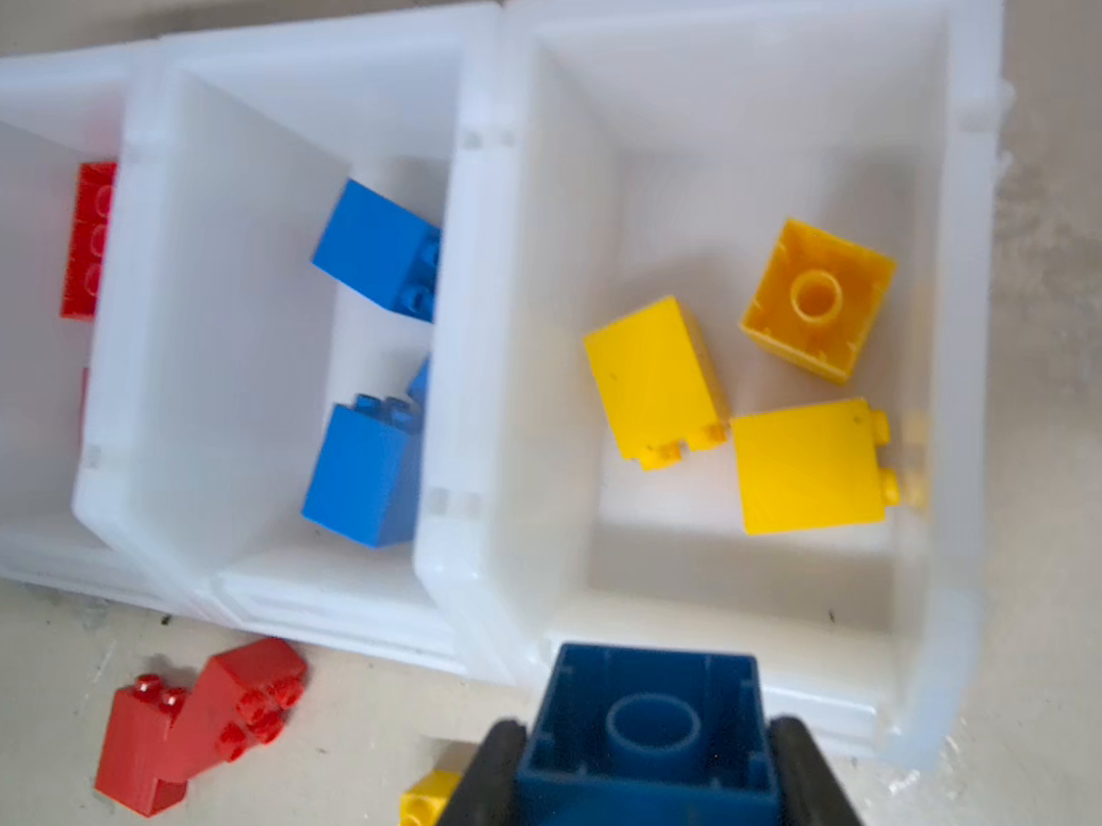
Input: Tell me how wide the yellow brick located at <811, 475> is. I need it in centimetres. Just the number.
Output: 3.7
Input: Measured side to side, is the yellow lego located at <817, 301> larger than 4.4 centimetres? Yes or no?
Output: No.
Input: Okay, the yellow brick located at <811, 475> versus the small blue brick located at <381, 245>: which one's closer to the camera?
Output: yellow brick
